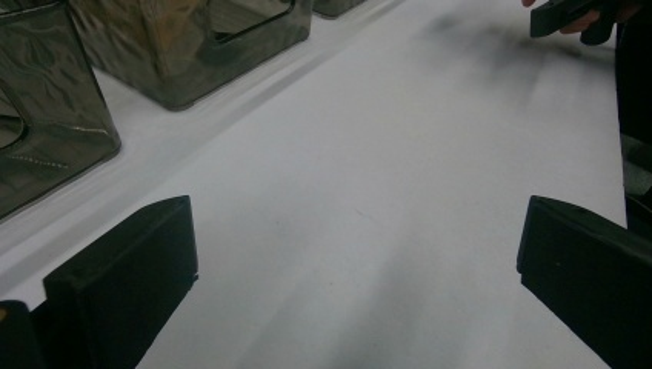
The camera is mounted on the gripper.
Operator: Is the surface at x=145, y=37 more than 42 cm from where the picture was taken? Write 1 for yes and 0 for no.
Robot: 0
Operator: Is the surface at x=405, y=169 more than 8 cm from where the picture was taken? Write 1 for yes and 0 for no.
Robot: 1
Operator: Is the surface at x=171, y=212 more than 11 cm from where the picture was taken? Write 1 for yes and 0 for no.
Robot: 0
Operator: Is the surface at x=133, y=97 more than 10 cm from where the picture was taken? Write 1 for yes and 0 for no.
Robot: 1
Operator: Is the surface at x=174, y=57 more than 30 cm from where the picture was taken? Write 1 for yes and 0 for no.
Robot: 0
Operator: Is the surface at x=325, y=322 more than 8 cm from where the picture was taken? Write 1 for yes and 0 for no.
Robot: 1
